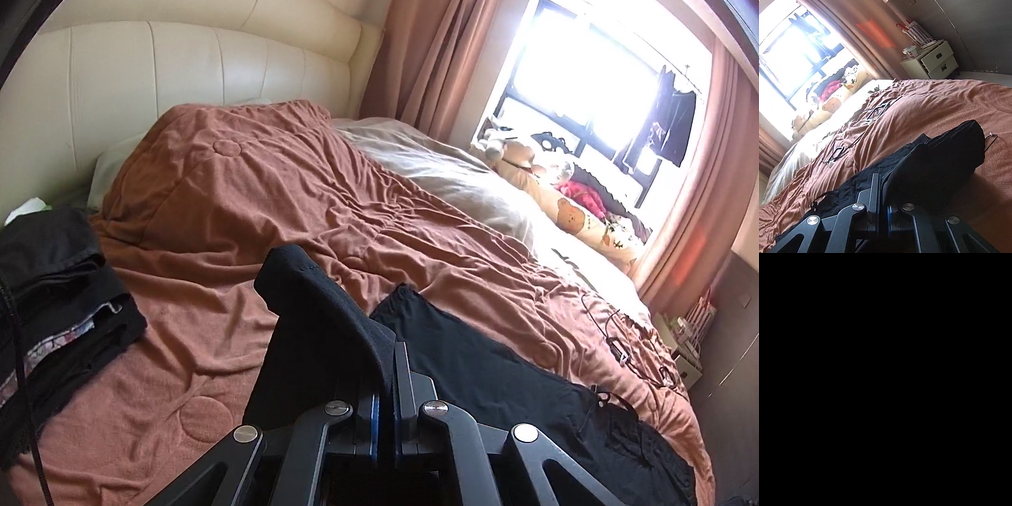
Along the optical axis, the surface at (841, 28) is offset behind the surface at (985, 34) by 0.31m.
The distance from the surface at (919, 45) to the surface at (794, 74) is 1.56m.
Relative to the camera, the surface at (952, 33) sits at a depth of 1.20m.
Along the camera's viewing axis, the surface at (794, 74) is 1.60m out.
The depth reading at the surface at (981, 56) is 1.13m.
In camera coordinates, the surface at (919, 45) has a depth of 1.43m.
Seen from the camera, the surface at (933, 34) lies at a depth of 1.40m.
